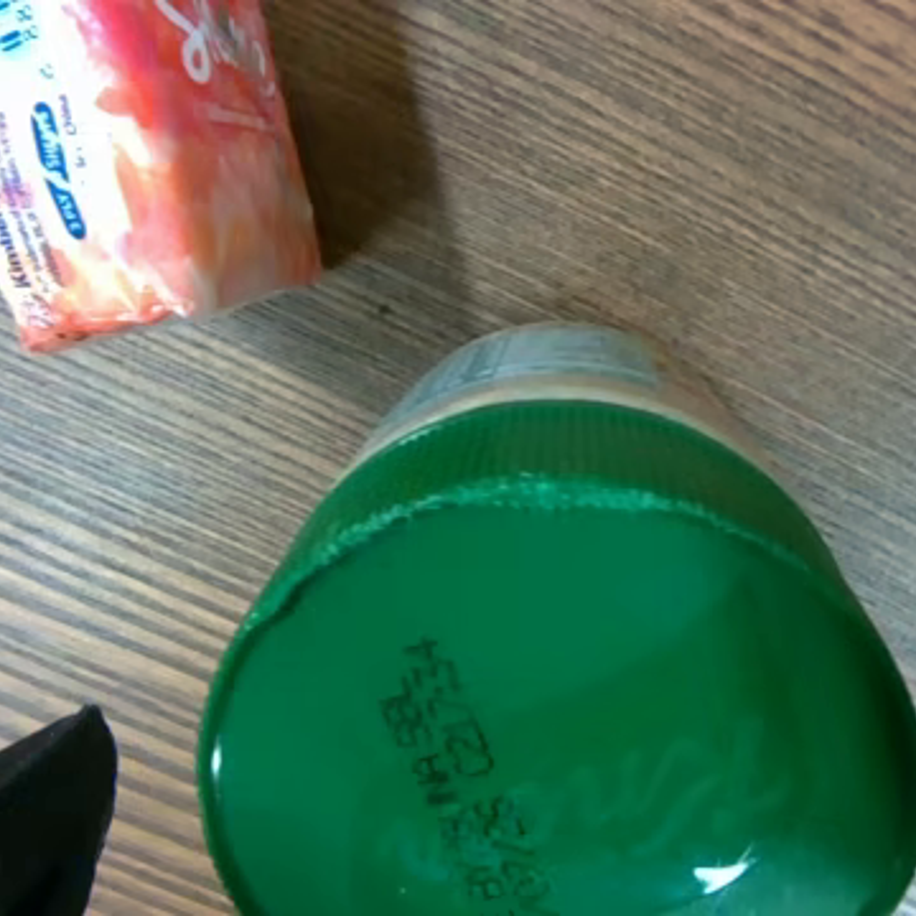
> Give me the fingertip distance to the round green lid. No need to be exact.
25 millimeters
